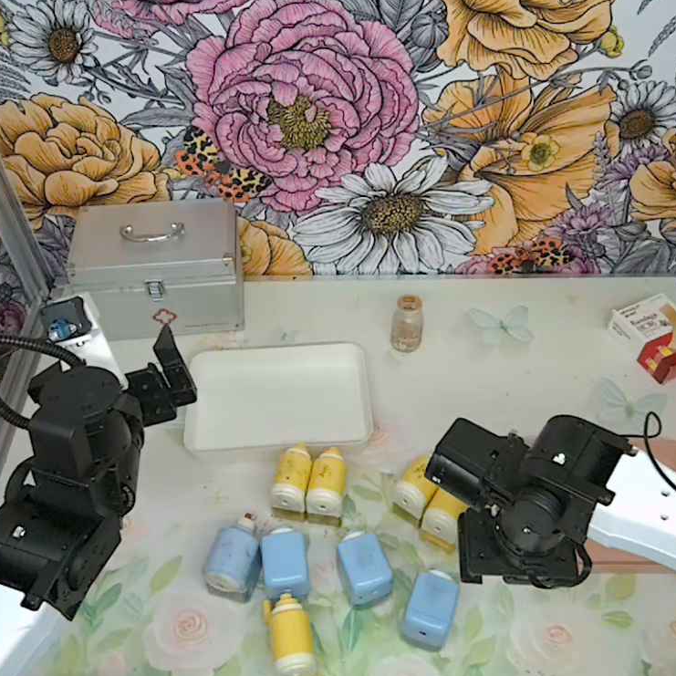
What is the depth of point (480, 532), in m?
0.675
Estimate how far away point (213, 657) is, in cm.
83.8
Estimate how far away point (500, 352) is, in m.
1.153
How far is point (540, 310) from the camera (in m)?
1.213
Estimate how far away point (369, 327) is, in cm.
116.1
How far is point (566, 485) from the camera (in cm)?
49.9
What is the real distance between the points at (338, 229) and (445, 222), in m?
0.185
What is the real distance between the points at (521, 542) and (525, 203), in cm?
70.8
